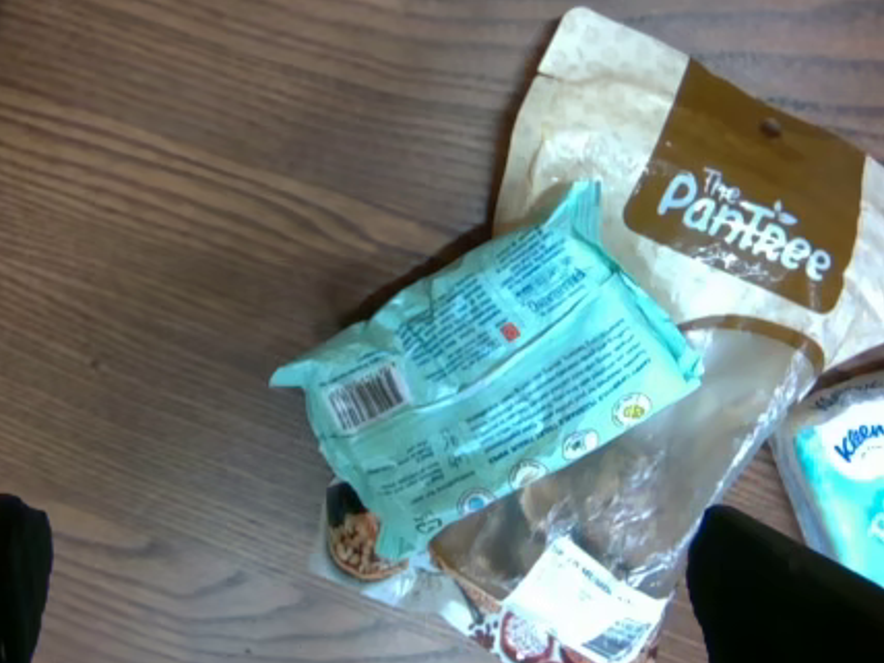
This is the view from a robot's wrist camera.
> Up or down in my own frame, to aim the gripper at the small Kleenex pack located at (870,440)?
down
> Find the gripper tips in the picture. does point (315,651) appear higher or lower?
lower
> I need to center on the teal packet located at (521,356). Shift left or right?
right
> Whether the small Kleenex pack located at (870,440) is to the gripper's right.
yes
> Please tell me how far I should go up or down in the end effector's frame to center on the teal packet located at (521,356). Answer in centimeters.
down by 3.8 cm
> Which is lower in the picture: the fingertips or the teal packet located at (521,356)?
the fingertips
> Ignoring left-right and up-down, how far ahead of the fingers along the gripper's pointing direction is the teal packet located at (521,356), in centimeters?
11.4 cm
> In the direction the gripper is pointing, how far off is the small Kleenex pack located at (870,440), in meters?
0.107 m
